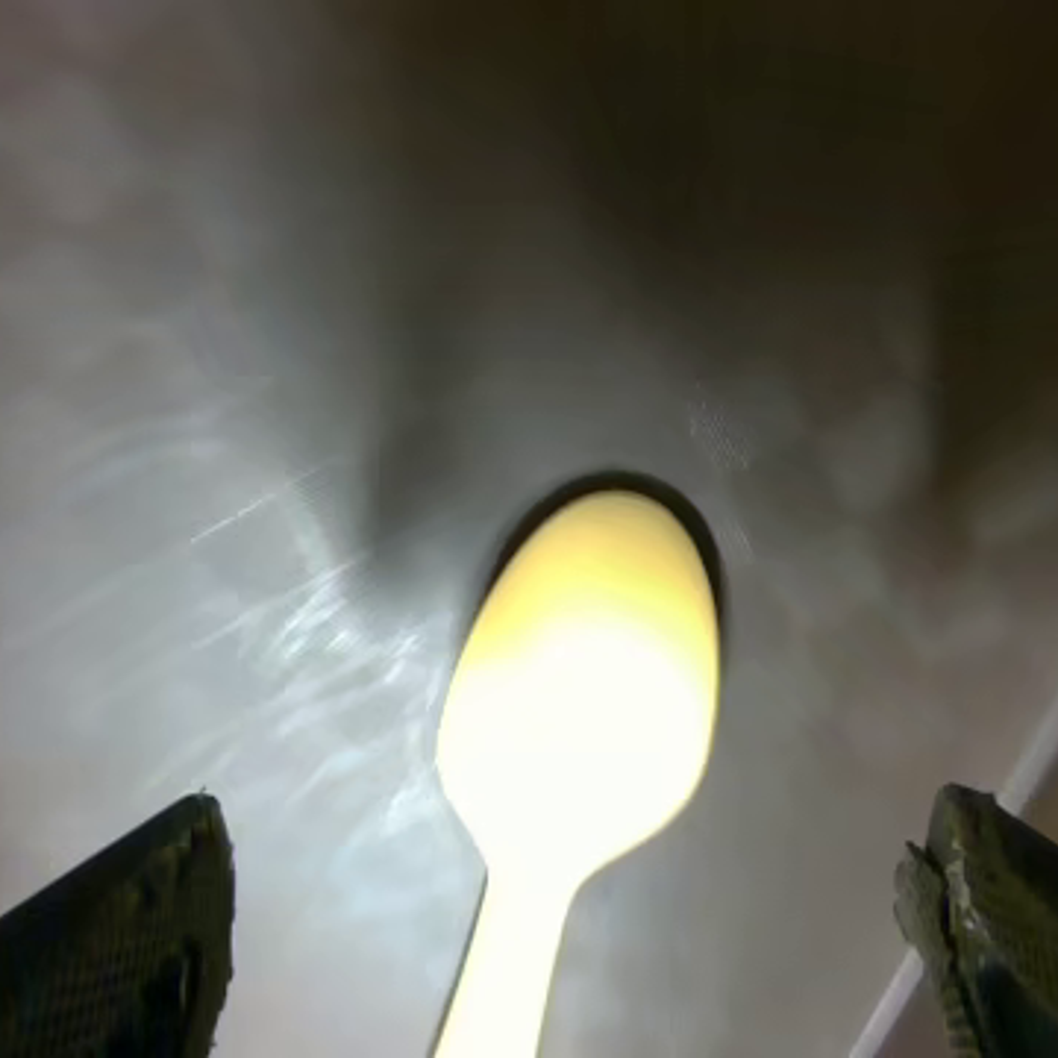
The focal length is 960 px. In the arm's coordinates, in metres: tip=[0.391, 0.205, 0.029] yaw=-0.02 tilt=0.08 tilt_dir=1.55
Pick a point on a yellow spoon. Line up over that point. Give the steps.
Yellow spoon: at (583, 686)
Going straight down, the gripper lands at: (558, 735)
Gap right in the image ~ 0.003 m
Gap up in the image ~ 0.007 m
Image right, in the arm's axes = (cos(yaw), sin(yaw)) = (cos(-0.02), sin(-0.02)) = (1.000, -0.020)
Image up, in the arm's axes = (-sin(yaw), cos(yaw)) = (0.020, 1.000)
Move = gap right * image right + gap up * image up = 0.003 * (1.000, -0.020) + 0.007 * (0.020, 1.000) = (0.003, 0.007) m
Goal = tip + move = (0.391, 0.205) + (0.003, 0.007) = (0.394, 0.212) m
Distance to move = sqrt(0.003**2 + 0.007**2) = 0.008 m
Lined up before the move (within 0.02 m)? 0.008 < 0.02, so yes
